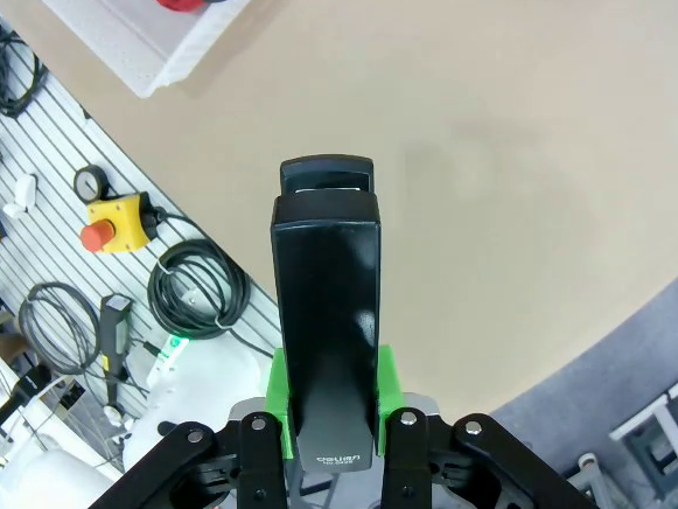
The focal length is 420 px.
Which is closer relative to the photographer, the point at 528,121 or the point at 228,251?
the point at 528,121

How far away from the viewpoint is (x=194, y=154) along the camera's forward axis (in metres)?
0.39

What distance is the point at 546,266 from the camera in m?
0.39

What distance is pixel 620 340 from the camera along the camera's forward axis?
134.8 cm

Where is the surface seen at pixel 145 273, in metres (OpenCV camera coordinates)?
(-0.304, 0.030, 0.618)

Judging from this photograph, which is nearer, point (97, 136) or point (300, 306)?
point (300, 306)

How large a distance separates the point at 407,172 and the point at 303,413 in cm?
28.8

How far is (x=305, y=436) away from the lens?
0.410ft

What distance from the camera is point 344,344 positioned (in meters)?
0.11

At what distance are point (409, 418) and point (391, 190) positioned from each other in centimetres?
29.6

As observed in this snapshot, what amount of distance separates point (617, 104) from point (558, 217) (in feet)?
0.41

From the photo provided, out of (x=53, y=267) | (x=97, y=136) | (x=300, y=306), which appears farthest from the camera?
(x=53, y=267)

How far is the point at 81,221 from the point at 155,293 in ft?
0.60

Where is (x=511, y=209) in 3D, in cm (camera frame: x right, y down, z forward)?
(16.1, -4.2, 37.1)

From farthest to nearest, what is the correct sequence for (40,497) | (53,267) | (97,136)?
(53,267) > (97,136) > (40,497)

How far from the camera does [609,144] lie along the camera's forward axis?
331mm

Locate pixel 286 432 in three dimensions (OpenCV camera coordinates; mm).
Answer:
(-14, 49, 108)

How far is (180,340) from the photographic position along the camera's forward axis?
0.61 metres

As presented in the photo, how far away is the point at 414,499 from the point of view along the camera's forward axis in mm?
77

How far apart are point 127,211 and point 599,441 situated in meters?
2.03

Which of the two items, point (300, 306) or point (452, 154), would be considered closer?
point (300, 306)

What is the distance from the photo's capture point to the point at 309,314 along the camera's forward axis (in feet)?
0.35

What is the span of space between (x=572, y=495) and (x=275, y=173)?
360 mm
